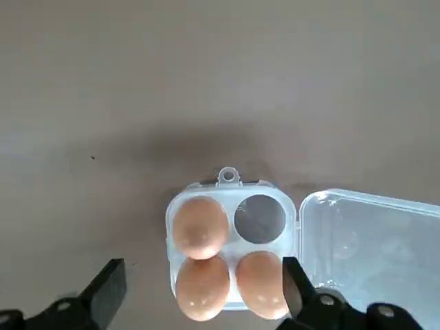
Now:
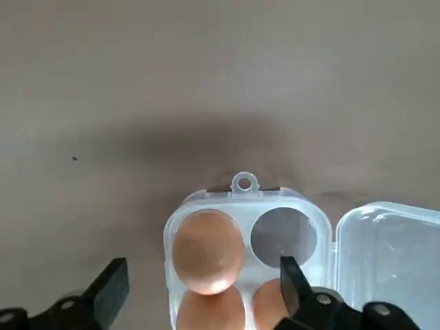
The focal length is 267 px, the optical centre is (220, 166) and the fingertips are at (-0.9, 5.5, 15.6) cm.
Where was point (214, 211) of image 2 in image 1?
[205, 197]
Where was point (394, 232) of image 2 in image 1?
[344, 212]
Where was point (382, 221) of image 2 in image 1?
[335, 205]
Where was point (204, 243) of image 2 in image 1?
[197, 222]
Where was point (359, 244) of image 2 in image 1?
[318, 222]
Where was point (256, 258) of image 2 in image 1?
[239, 235]
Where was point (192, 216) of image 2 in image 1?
[187, 202]
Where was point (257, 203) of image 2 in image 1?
[238, 191]
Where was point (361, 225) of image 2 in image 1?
[319, 207]
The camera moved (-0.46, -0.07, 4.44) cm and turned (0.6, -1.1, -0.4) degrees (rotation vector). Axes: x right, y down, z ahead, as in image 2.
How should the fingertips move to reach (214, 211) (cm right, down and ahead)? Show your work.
Same point in image 1: (205, 197)
Lens distortion: small
With the camera's turn undone = (205, 197) rotated by (-0.6, 1.1, 0.4) degrees = (210, 200)
Shift in y = 200 - 211 = -11 px
Pixels from centre = 200 - 166 = 34 px
Depth = (focal length * move down - pixels from centre * move ahead) / shift = (267 * (-0.07) - 34 * 4.44) / (-11) = (-18.69 - 150.96) / (-11) = -169.65 / (-11) = 15.4 cm
Right of the camera = (x - centre x) * depth / focal length = (214 - 220) * 15.4 / 267 = -0.3 cm
Down from the camera = (y - centre y) * depth / focal length = (211 - 166) * 15.4 / 267 = 2.6 cm
From the fingertips = (right, down, depth) - fingertips = (-0.3, 2.6, 15.4) - (-0.9, 5.5, 15.6) = (0.6, -2.9, -0.2) cm
Between the fingers? no
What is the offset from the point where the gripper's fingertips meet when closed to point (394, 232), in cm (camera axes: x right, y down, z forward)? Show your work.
Same point in image 1: (344, 212)
Lens distortion: small
With the camera's turn undone = (344, 212) rotated by (-0.6, 1.1, 0.4) degrees = (350, 216)
Shift in x = 350 - 394 = -44 px
Pixels from centre = 350 - 220 = 130 px
Depth = (focal length * move right - pixels from centre * move ahead) / shift = (267 * (-0.46) - 130 * 4.44) / (-44) = (-122.82 - 577.2) / (-44) = -700.02 / (-44) = 15.9 cm
Right of the camera = (x - centre x) * depth / focal length = (394 - 220) * 15.9 / 267 = 10.4 cm
Down from the camera = (y - centre y) * depth / focal length = (232 - 166) * 15.9 / 267 = 3.9 cm
From the fingertips = (right, down, depth) - fingertips = (10.4, 3.9, 15.9) - (-0.9, 5.5, 15.6) = (11.3, -1.6, 0.3) cm
Between the fingers? no
